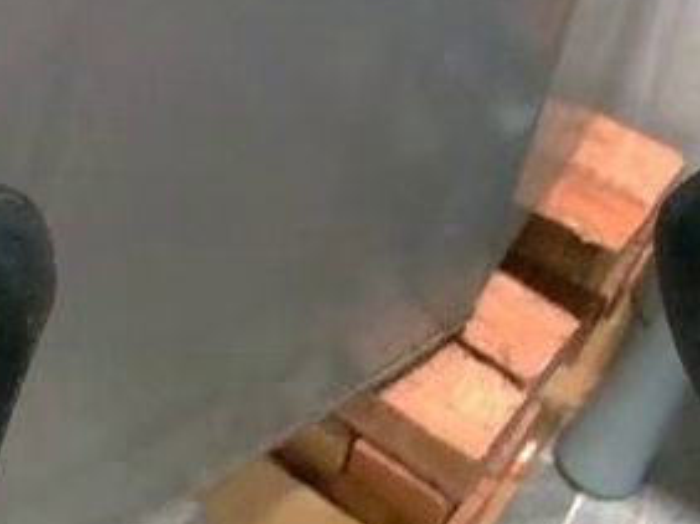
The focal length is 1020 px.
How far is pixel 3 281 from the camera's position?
0.085m

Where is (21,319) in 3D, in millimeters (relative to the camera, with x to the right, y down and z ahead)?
(-30, 5, 91)

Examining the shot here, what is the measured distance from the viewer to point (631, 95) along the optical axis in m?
1.075

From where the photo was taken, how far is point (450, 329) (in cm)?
81.9

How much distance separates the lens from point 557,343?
2.774 feet

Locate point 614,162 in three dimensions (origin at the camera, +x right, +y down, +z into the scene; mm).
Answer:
(258, -98, 999)

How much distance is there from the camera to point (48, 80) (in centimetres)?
34.5

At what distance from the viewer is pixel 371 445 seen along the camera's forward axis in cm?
82.9

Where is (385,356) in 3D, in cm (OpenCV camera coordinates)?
(2.6, 7.1, 77.2)

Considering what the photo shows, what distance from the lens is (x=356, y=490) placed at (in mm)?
856

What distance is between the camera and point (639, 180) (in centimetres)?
98.6

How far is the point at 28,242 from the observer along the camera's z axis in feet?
0.302
